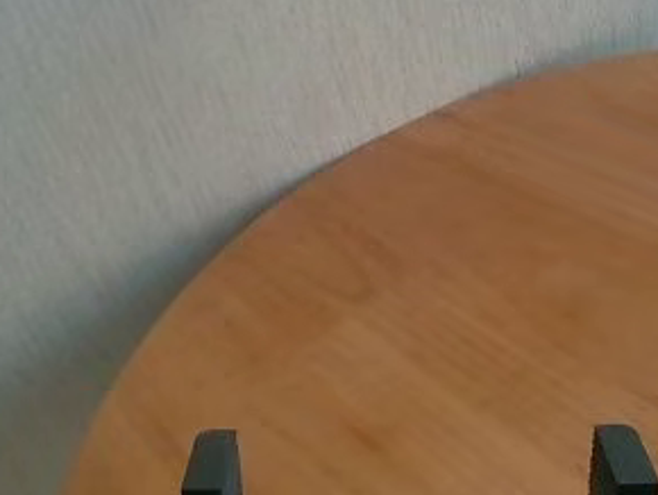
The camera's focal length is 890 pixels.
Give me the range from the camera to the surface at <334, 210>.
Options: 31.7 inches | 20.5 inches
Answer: 20.5 inches
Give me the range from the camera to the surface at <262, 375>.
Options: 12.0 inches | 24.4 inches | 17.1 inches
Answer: 17.1 inches
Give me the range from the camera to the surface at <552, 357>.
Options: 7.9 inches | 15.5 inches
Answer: 15.5 inches
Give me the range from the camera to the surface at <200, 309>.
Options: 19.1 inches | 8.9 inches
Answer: 19.1 inches
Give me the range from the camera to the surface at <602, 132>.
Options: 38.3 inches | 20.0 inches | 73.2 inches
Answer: 20.0 inches
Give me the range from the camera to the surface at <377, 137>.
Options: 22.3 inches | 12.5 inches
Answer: 22.3 inches
